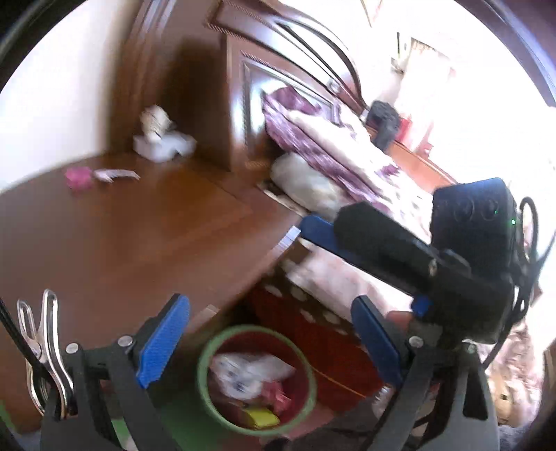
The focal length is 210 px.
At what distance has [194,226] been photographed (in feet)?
0.80

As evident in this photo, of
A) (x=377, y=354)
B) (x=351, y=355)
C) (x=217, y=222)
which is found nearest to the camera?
(x=377, y=354)

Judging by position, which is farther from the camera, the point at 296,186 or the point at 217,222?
the point at 296,186

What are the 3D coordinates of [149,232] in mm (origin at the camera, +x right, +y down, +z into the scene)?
(-136, -3, 210)

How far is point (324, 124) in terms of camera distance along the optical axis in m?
0.52

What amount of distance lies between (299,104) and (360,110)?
1.62 meters

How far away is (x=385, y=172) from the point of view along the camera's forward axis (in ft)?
2.44

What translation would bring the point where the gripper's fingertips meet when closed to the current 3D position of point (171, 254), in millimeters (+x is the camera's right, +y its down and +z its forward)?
(-102, -15, 70)

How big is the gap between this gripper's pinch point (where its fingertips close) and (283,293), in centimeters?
28.0

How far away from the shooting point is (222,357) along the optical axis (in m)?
0.37

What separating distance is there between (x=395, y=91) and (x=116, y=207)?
340.1 centimetres

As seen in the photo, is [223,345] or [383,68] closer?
[223,345]

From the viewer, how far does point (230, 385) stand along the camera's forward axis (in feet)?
1.08

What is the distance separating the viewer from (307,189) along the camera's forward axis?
478 millimetres

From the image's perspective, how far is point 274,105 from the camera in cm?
45.4

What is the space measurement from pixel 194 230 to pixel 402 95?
3.16 metres

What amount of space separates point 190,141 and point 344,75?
1122 mm

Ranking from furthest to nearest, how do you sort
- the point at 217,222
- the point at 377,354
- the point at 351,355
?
the point at 351,355 > the point at 217,222 > the point at 377,354

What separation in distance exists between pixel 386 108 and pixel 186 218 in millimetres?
2848

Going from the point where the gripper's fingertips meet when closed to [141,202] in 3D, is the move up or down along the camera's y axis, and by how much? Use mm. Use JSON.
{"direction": "up", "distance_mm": 78}

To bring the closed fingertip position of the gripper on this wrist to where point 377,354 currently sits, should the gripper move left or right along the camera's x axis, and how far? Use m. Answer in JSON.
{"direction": "right", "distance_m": 0.044}

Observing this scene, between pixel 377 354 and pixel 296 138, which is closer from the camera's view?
pixel 377 354

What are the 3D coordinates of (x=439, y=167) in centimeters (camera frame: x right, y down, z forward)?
(237.9, -97.1, 220.5)

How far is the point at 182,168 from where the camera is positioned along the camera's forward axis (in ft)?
1.16

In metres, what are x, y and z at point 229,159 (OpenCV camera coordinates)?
(-0.082, -0.150, 0.393)

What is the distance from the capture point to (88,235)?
17.1 cm

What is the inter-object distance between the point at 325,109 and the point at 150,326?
96.8 centimetres
